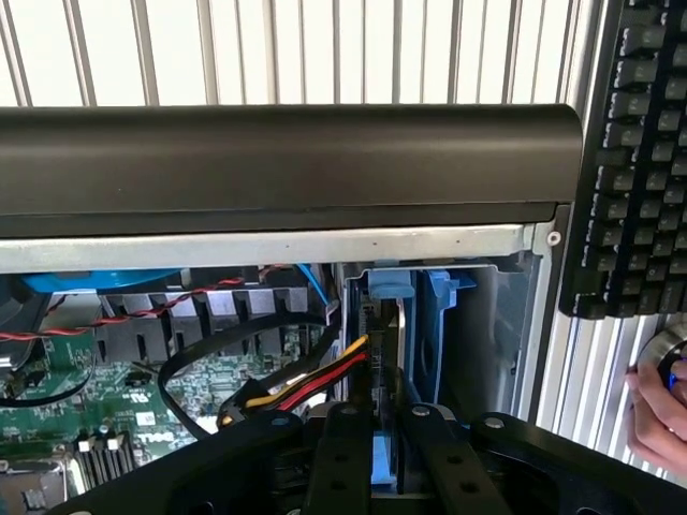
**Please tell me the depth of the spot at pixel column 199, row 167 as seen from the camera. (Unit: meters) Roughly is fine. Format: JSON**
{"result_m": 0.13}

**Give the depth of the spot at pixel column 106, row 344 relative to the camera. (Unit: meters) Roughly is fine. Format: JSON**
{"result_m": 0.22}

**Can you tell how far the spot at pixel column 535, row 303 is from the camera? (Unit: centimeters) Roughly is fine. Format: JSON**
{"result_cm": 15}

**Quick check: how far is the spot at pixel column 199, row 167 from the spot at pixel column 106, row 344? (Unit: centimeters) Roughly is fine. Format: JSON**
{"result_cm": 15}

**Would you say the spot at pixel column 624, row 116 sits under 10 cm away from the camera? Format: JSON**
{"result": false}

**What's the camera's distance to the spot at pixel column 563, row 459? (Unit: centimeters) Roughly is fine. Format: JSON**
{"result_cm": 9}

